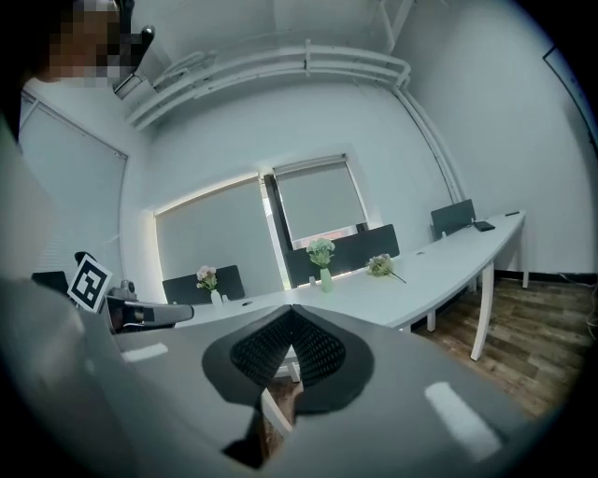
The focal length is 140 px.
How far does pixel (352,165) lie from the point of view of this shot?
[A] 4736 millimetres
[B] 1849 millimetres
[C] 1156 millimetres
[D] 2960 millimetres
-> [C]
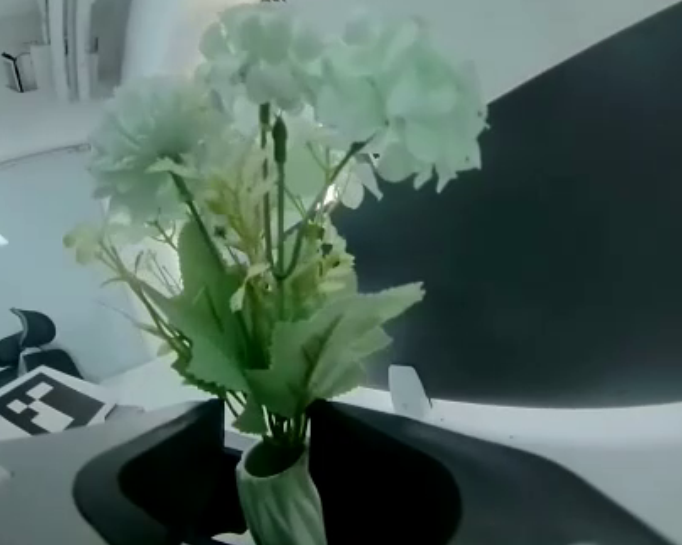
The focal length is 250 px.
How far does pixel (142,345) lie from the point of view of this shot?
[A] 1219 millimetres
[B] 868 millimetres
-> [A]
